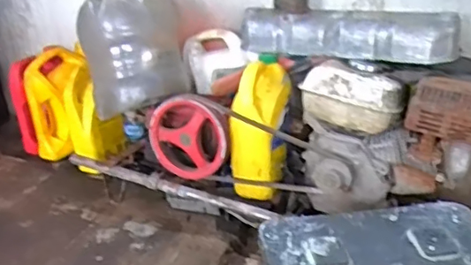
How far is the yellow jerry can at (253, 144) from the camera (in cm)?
122.1
